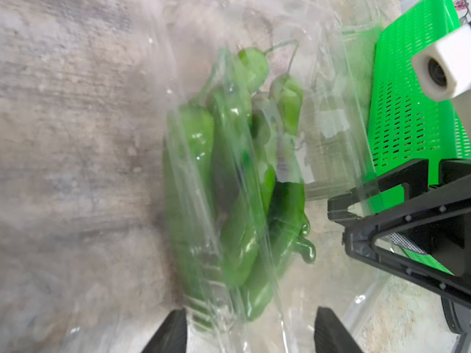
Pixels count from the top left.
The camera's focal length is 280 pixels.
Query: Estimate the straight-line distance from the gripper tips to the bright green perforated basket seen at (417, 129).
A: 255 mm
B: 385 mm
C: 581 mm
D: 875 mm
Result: A
